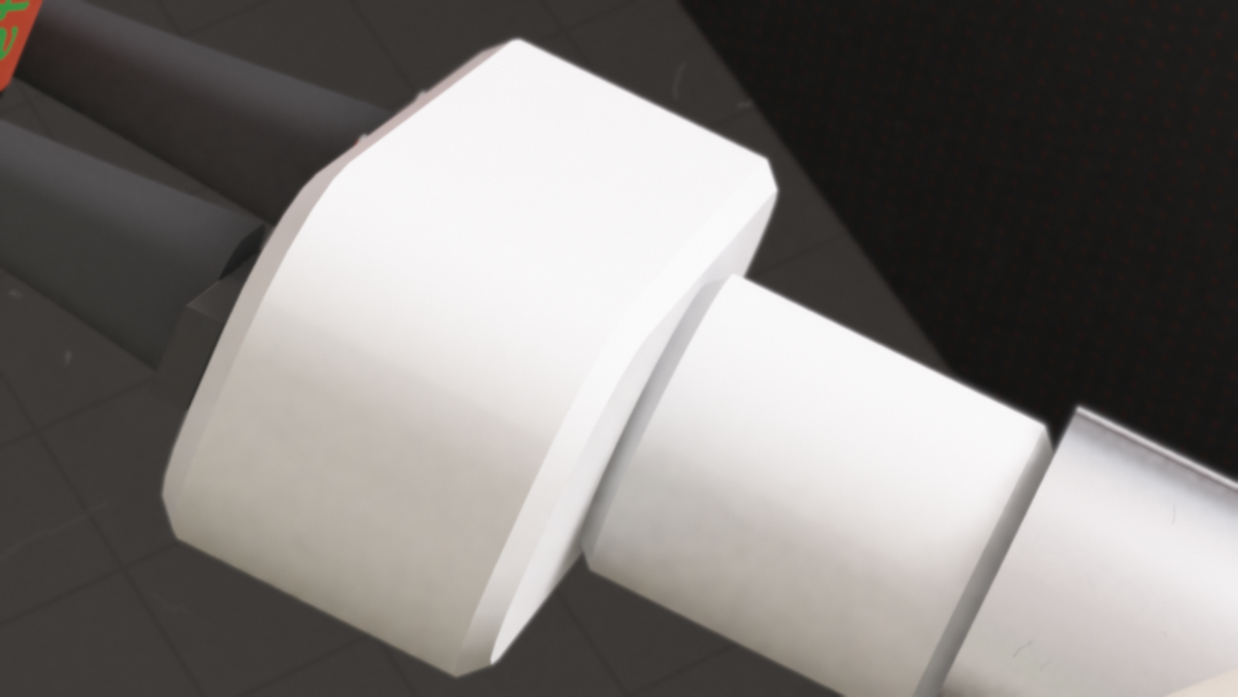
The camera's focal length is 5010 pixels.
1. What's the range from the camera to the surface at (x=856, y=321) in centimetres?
114.0 centimetres
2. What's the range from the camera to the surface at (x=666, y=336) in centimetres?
67.6 centimetres
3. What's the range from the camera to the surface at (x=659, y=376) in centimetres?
67.9 centimetres
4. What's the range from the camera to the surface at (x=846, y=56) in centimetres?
162.8 centimetres
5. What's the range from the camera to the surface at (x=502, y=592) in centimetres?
63.7 centimetres
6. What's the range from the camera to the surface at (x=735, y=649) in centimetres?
109.0 centimetres
